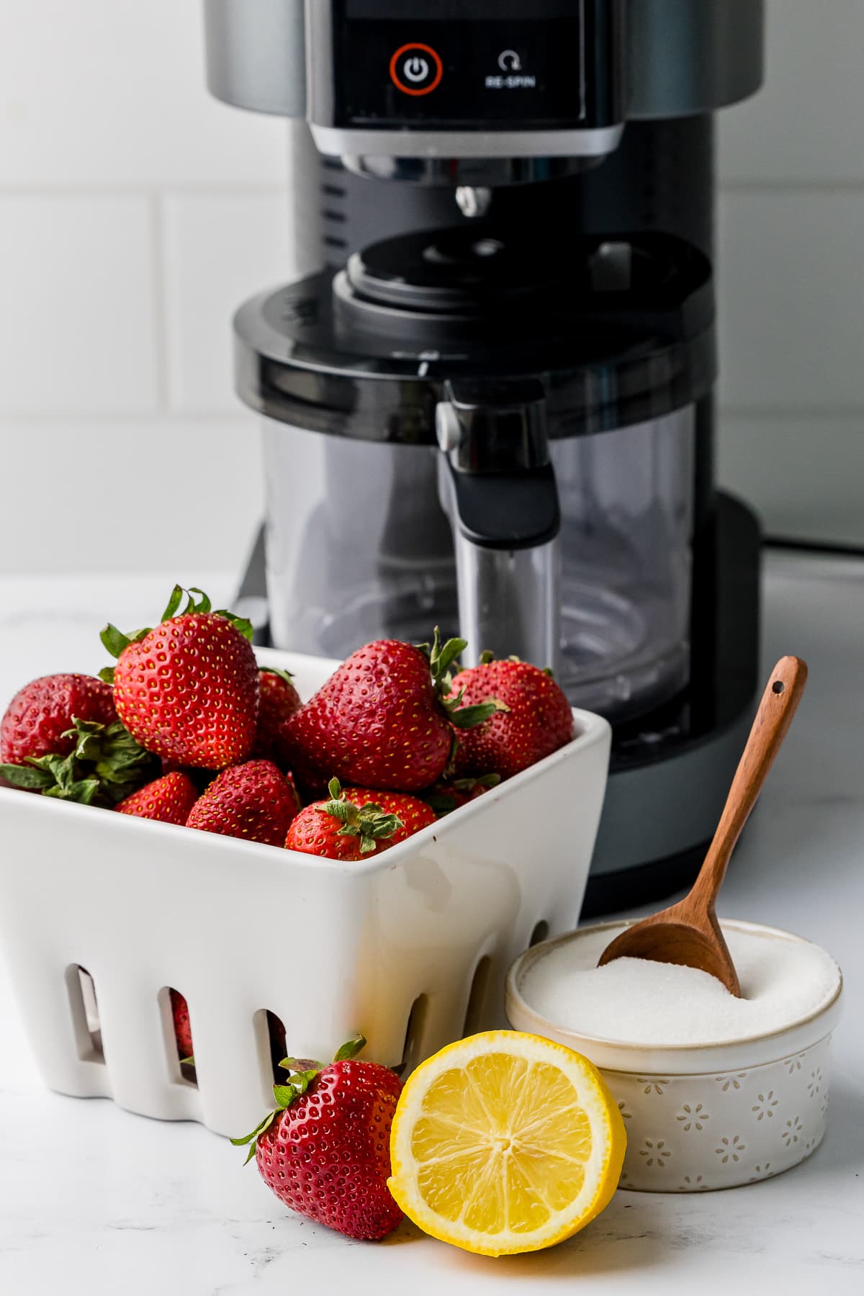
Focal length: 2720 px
How wide is the yellow lemon from the gripper's point of view? Tell me briefly.
Answer:
Around 60 mm, I'd say.
Give an estimate of the distance between the strawberry at pixel (381, 718) and the small white ceramic bowl at pixel (706, 1090). Answer in a sentence.
Answer:
The distance is about 134 mm.
Looking at the picture, what's the actual width of the small white ceramic bowl at pixel (706, 1090)? Tell me briefly.
Answer:
88 mm
Roughly how long would you say the black lid is? Tell me briefly.
Answer:
Maybe 158 mm.
